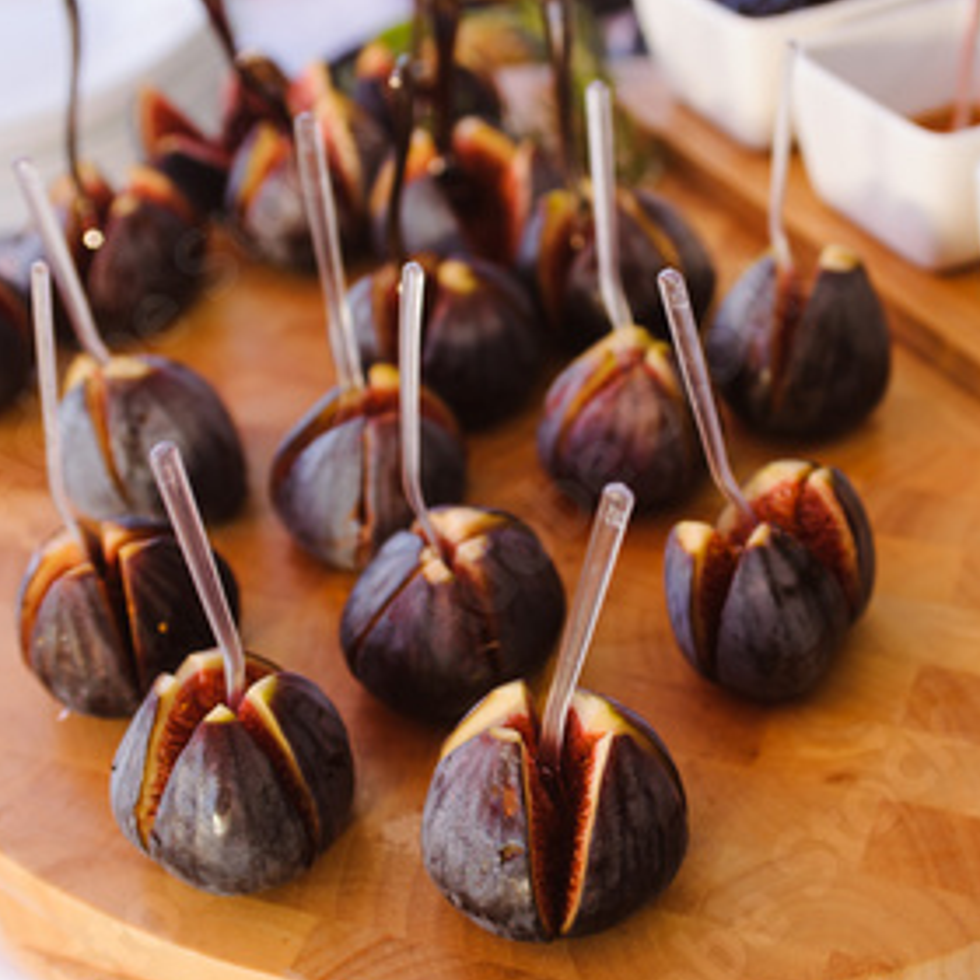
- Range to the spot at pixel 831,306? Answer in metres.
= 0.533
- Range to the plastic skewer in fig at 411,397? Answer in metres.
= 0.465
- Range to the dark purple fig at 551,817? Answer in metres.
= 0.435
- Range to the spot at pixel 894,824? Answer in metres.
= 0.462
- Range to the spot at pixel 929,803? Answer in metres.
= 0.465
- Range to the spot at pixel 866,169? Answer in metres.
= 0.598
